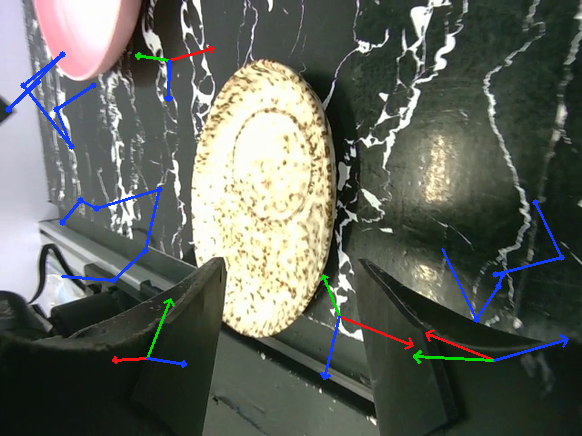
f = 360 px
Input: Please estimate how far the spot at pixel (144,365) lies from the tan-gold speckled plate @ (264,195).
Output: 15.3 cm
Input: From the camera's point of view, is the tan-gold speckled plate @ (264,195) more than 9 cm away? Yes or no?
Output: Yes
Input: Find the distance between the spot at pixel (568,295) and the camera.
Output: 12.8 cm
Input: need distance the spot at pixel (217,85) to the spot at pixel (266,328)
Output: 16.2 cm
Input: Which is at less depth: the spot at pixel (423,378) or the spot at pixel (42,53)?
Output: The spot at pixel (423,378)
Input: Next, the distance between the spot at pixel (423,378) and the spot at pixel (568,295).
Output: 9.3 cm
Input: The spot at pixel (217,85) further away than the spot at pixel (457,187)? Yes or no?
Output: Yes
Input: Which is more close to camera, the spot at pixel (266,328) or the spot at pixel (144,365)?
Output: The spot at pixel (144,365)
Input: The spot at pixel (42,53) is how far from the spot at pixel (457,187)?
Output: 51.9 cm
